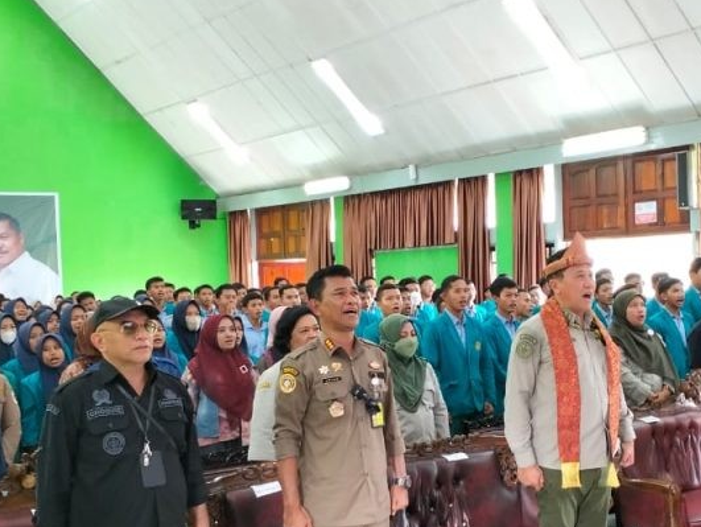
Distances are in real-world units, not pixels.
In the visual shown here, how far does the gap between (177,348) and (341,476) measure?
17.0 feet

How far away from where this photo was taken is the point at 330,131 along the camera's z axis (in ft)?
42.4

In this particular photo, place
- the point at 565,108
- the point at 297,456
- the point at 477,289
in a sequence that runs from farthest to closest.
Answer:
1. the point at 477,289
2. the point at 565,108
3. the point at 297,456

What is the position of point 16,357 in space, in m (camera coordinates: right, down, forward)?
(-2.48, 0.71, 7.82)

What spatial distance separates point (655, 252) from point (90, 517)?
8.15 m

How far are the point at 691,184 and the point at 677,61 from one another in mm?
1323

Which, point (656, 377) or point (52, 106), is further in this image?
point (52, 106)

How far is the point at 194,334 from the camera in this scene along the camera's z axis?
339 inches

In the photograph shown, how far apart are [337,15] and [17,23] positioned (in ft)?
21.1

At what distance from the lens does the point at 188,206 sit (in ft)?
53.1

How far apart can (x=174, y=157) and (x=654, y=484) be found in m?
12.5

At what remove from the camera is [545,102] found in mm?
10055

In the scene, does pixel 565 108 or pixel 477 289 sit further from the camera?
pixel 477 289

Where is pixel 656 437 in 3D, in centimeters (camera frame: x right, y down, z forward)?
(171, 97, 556)

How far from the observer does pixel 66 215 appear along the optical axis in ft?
50.5

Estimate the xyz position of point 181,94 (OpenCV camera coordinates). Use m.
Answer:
(-2.35, -2.36, 14.62)

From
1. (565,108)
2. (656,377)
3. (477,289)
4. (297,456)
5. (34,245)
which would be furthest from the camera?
(34,245)

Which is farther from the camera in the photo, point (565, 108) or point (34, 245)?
point (34, 245)

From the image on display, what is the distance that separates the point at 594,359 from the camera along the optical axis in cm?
401

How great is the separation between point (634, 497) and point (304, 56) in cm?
774

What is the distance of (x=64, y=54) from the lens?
15.5 m

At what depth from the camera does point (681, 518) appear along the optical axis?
4.95m

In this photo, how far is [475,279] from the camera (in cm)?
1194
